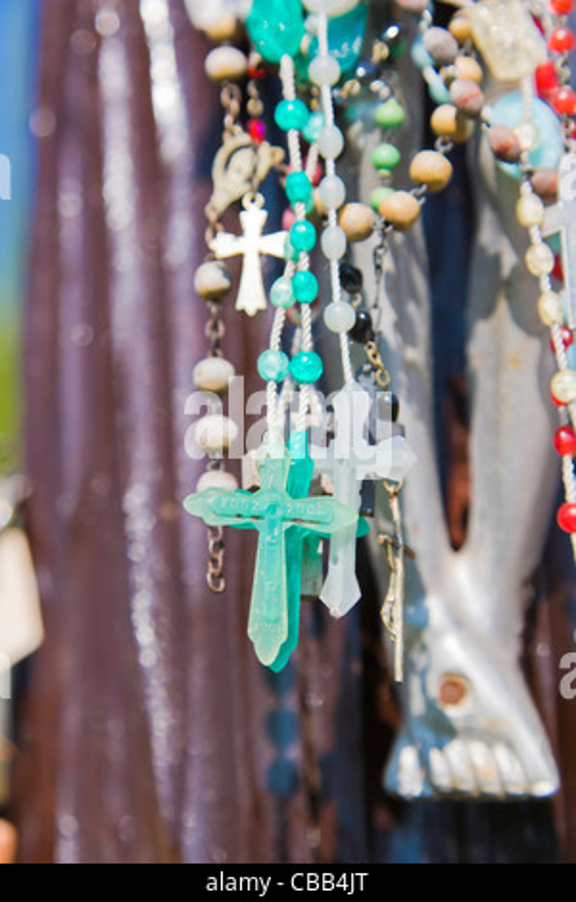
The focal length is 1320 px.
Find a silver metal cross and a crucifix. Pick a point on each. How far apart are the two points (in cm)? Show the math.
Silver metal cross: at (252, 254), depth ≈ 25.8 cm
Crucifix: at (348, 486), depth ≈ 23.5 cm
Difference in the image plane ≈ 4.8 cm
Depth difference = 25.8 - 23.5 = 2.3 cm
Distance = √(difference in the image plane² + depth difference²) = √(4.8² + 2.3²) = 5.3 cm
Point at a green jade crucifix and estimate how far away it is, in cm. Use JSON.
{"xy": [271, 538], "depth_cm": 23.1}
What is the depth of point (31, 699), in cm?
30.8
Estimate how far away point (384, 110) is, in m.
0.26
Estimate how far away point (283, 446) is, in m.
0.23
